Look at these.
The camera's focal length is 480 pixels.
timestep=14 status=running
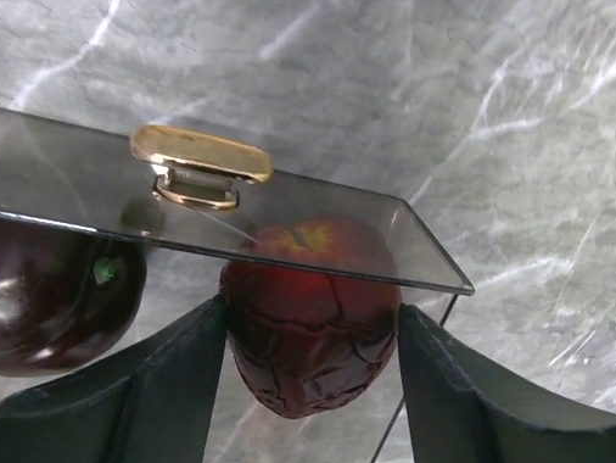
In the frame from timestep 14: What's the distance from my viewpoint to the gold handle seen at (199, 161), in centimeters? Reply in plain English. The camera is 12.4 centimeters from the gold handle seen at (199, 161).
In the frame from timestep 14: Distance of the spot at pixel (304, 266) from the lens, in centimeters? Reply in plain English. Maybe 12.2 centimeters.
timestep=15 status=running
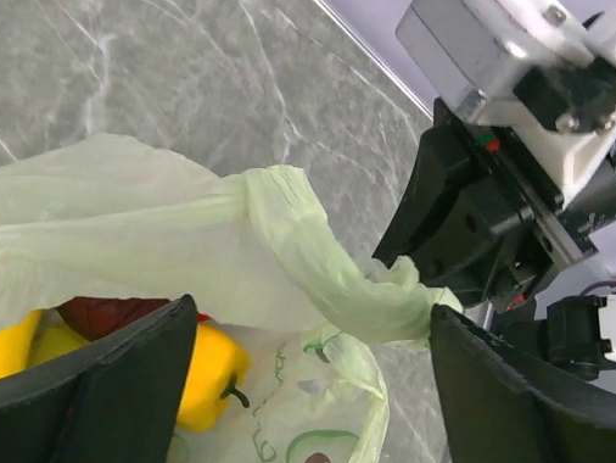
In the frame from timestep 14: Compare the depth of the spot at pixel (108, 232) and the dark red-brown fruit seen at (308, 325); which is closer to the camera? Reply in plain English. Looks like the spot at pixel (108, 232).
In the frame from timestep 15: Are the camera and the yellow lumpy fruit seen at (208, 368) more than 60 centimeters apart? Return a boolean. False
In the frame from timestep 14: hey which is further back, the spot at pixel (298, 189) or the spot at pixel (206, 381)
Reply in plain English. The spot at pixel (298, 189), it's more distant.
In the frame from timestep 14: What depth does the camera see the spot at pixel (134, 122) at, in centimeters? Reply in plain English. About 16.5 centimeters from the camera.
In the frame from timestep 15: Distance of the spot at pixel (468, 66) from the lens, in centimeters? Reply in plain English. About 12.5 centimeters.
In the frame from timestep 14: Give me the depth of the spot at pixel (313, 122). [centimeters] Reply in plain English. Estimated at 17.3 centimeters.
